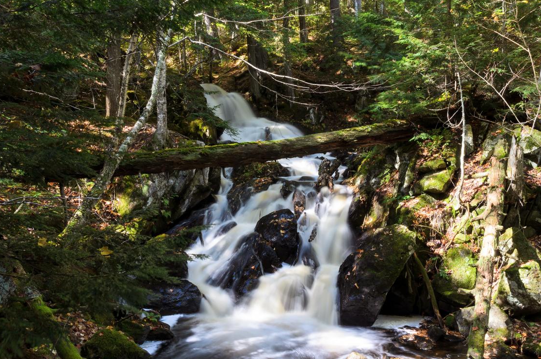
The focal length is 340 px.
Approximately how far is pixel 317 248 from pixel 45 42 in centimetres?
734

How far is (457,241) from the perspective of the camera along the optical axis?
7127 millimetres

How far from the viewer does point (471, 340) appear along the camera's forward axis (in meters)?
4.75

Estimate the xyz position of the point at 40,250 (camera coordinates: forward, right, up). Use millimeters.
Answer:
(2446, -1656, -515)

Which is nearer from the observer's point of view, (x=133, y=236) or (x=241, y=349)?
(x=133, y=236)

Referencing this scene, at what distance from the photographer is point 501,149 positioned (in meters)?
7.34

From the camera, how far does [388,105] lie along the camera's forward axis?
8.30m

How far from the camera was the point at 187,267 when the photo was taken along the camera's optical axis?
28.5ft

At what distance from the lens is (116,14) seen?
3.16m

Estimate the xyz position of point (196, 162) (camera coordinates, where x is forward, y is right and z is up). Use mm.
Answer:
(6986, -1520, 357)

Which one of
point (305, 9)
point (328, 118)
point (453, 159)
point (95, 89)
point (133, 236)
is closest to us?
point (133, 236)

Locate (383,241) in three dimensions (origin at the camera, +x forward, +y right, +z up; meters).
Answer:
(7.16, 2.33, -1.28)

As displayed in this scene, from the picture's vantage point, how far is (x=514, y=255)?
6330 mm

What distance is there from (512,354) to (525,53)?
7158mm

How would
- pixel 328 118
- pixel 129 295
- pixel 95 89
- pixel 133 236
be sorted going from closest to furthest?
pixel 129 295
pixel 133 236
pixel 95 89
pixel 328 118

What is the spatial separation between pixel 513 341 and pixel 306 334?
3.39 m

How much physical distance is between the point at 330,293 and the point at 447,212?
3059mm

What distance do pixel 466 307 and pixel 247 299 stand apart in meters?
4.34

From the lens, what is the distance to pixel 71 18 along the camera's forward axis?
302 cm

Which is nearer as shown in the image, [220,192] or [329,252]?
[329,252]

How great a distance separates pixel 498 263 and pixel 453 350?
1866mm

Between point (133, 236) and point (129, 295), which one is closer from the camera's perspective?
point (129, 295)

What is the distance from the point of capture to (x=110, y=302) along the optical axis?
2.39 metres
